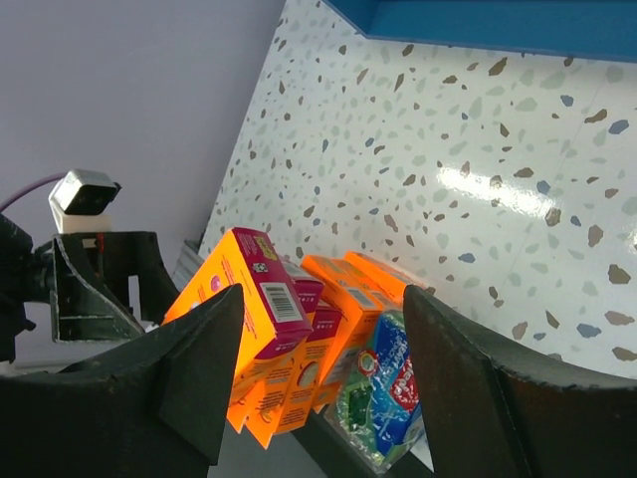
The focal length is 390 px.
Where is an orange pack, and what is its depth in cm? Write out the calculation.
Position in the image: (289, 417)
Edge pixels: (261, 444), (340, 317)
Size in the image = √((340 - 261)² + (444 - 317)²) = 150 px
True size ≈ 15.1 cm
Distance from the camera = focal length × true size / size in the image = 390 × 15.1 / 150 = 39.3 cm
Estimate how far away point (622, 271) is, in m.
0.348
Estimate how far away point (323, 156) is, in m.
0.625
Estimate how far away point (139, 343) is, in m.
0.090
